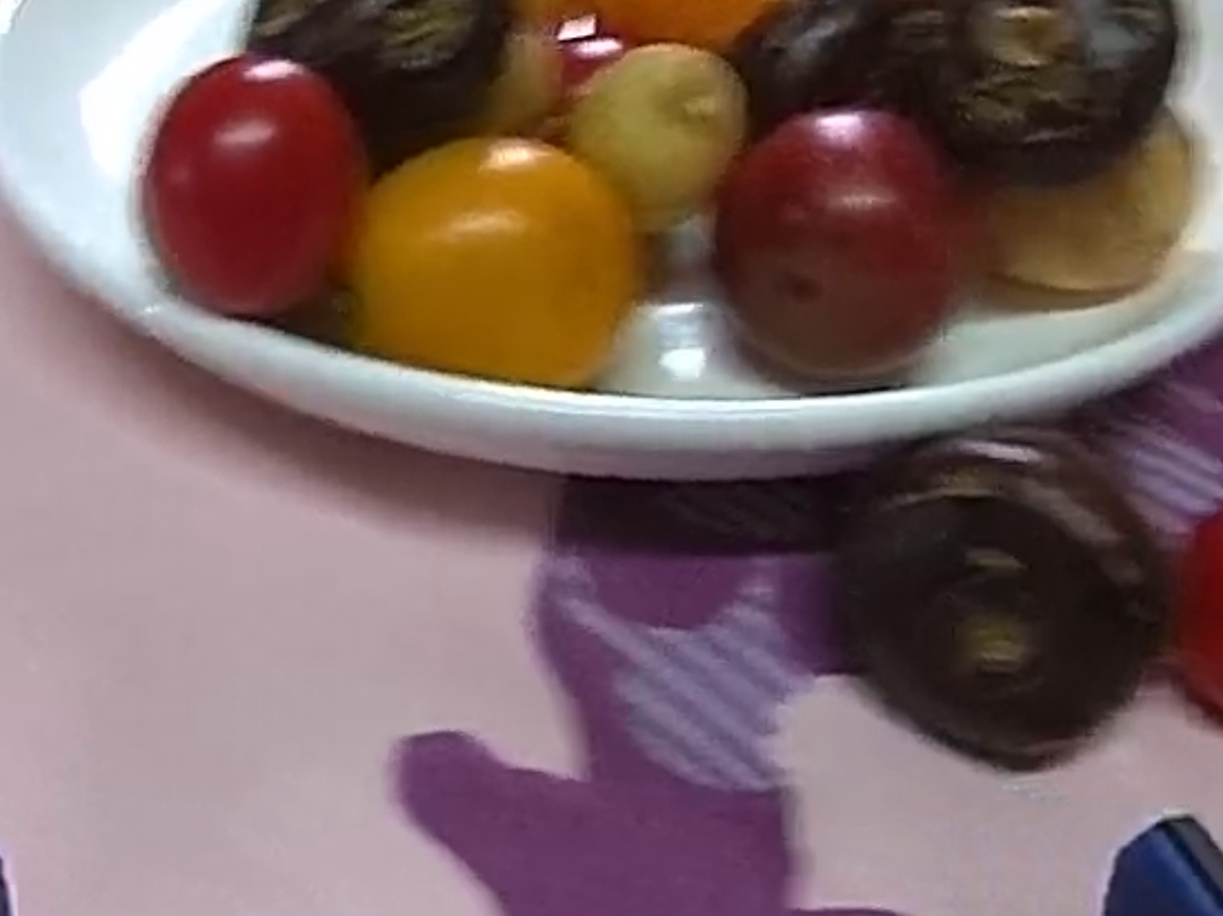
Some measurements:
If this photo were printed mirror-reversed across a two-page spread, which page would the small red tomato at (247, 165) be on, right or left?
right
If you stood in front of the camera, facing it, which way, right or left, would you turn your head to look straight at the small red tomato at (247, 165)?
right
